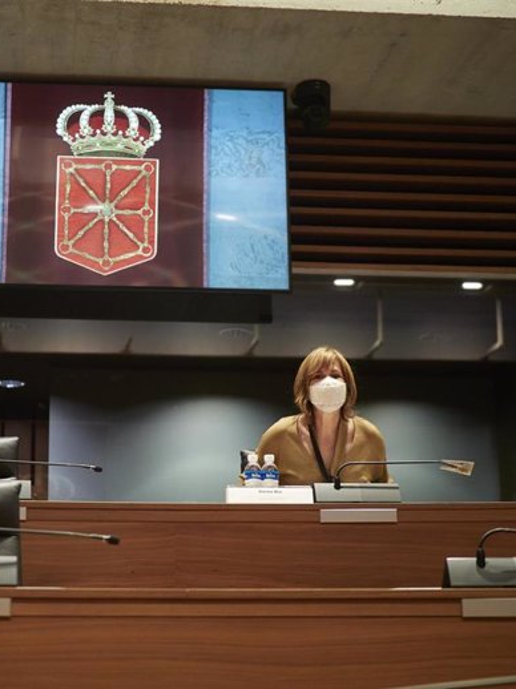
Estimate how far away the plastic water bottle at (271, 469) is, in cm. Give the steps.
Opposite edges: (270, 453), (270, 486)
Real size ≈ 12.1 cm
Apparent size = 486 - 453 = 33 px
Focal length ≈ 1130 px
Depth = focal length × real size / apparent size = 1130 × 12.1 / 33 = 414.3 cm
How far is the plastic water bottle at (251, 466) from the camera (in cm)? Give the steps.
Opposite edges: (252, 451), (252, 486)
Real size ≈ 12.8 cm
Apparent size = 486 - 451 = 35 px
Depth = focal length × real size / apparent size = 1130 × 12.8 / 35 = 413.3 cm
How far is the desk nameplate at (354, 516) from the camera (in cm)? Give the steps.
Opposite edges: (319, 515), (397, 515)
Real size ≈ 26.4 cm
Apparent size = 397 - 319 = 78 px
Depth = focal length × real size / apparent size = 1130 × 26.4 / 78 = 382.5 cm
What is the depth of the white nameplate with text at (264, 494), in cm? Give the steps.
Opposite edges: (224, 494), (313, 495)
Real size ≈ 31.0 cm
Apparent size = √((313 - 224)² + (495 - 494)²) = 89 px
Depth = focal length × real size / apparent size = 1130 × 31.0 / 89 = 393.6 cm
